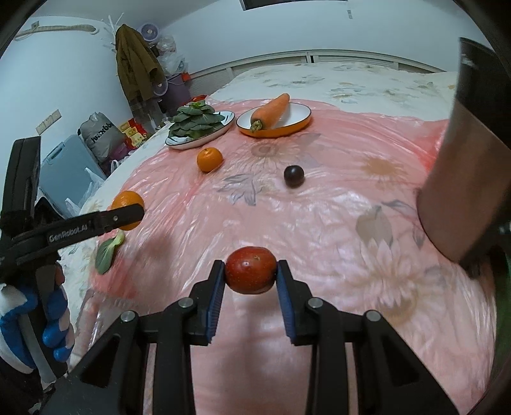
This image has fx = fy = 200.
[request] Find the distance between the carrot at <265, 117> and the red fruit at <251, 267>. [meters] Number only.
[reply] 0.332
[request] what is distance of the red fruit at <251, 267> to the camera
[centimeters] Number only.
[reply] 10.6
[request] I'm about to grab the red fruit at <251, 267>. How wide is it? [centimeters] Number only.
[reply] 3.0
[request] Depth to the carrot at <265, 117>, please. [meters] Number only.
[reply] 0.352
